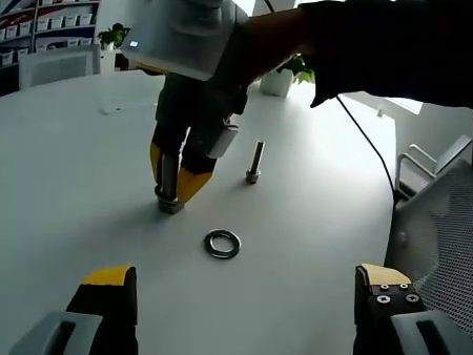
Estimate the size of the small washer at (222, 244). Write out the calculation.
True size ≈ 3.5 cm
Endpoints: (204, 244), (240, 244)
Apparent size = 240 − 204 = 36 px
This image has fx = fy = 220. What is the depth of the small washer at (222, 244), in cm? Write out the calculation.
Depth = focal length × true size / apparent size = 220 × 3.5 / 36 = 21.4 cm
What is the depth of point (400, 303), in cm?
6.2
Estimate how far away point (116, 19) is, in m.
3.191
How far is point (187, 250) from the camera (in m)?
0.197
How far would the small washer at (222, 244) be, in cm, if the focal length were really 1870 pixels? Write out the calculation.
Depth = focal length × true size / apparent size = 1870 × 3.5 / 36 = 181.8 cm
